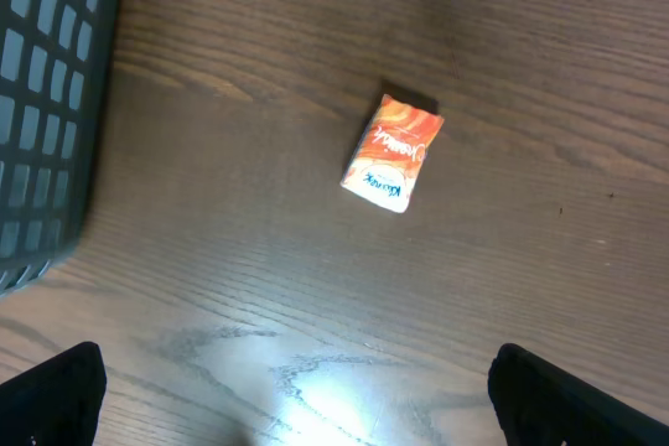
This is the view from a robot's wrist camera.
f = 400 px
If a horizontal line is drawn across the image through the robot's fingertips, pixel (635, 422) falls below it.
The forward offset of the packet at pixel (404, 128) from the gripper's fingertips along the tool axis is 21.4 cm.
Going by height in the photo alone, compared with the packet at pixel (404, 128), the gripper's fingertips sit lower.
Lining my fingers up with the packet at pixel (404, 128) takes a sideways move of 7.7 cm to the right.
